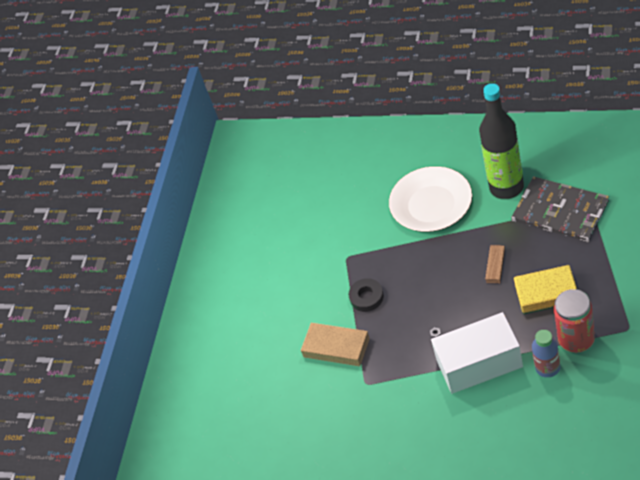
<question>distance from camera to the surface at (566, 201)?</question>
<answer>2.74 meters.</answer>
<question>Now find how far the book at (560, 208) is from the jar at (574, 320).</question>
<answer>0.37 meters.</answer>
<question>Report the depth value at the jar at (574, 320).</question>
<answer>2.44 meters.</answer>
<question>In terms of distance to the camera, which is greater: the box at (477, 353) or the surface at (191, 206)?</question>
<answer>The surface at (191, 206).</answer>
<question>So how far away from us is the book at (560, 208) in this picture?</question>
<answer>2.73 meters.</answer>
